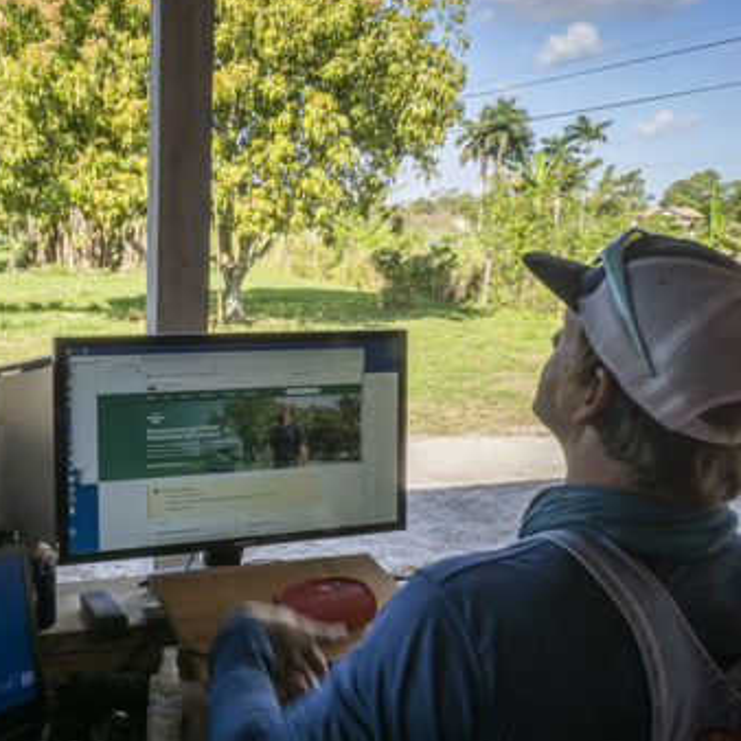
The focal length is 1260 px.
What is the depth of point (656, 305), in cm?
135.9
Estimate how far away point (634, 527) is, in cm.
133.7
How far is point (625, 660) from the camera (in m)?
1.28
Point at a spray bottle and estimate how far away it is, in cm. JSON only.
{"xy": [165, 715], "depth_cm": 164.8}
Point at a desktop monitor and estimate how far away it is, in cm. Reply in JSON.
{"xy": [218, 441], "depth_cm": 192.4}
